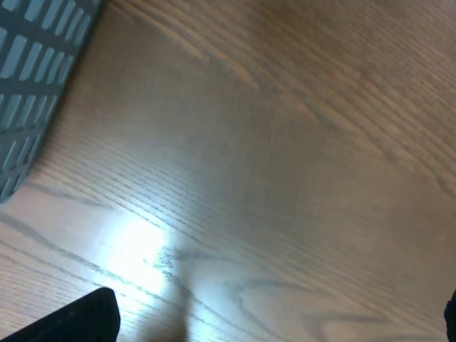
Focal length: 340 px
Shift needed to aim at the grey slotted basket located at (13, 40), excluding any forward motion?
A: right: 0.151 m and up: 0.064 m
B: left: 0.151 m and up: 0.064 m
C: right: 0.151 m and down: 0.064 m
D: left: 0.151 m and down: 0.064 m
B
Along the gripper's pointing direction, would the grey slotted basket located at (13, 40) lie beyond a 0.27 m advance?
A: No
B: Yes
A
